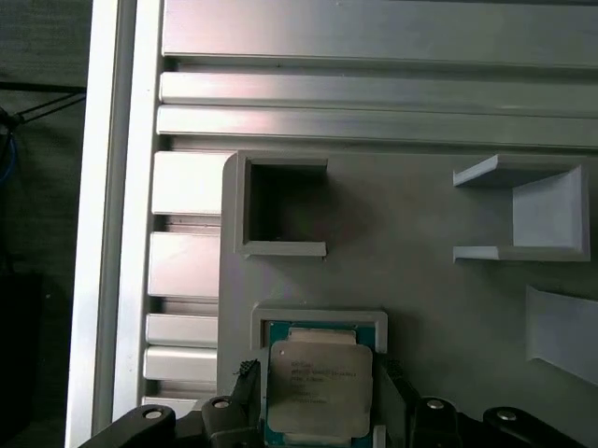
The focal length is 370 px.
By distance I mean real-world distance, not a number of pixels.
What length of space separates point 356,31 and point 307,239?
0.346 feet

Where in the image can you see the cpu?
(318,377)

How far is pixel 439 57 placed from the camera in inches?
7.07

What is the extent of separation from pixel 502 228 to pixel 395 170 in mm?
56

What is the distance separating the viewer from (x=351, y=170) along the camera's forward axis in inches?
6.82

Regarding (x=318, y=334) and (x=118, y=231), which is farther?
(x=118, y=231)

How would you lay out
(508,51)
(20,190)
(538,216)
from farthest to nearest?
(20,190) > (508,51) > (538,216)

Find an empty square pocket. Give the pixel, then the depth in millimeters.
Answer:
(286, 205), 173 millimeters

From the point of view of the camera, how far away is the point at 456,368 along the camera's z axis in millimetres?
167

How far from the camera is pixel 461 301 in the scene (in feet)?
0.552

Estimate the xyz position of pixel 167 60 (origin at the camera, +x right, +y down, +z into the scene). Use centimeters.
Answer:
(-6.6, -8.5, 18.7)

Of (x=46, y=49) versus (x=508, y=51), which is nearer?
(x=508, y=51)

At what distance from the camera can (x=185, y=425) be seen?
104 mm

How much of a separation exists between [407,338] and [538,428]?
73 mm

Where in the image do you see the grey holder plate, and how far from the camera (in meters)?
(420, 308), 0.169 meters

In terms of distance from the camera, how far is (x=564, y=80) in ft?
0.589

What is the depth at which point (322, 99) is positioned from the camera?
0.182 m

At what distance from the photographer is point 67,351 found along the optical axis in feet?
3.292

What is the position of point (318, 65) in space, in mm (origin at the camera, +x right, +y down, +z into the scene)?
(10, -81, 184)

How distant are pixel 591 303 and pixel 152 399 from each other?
189 millimetres
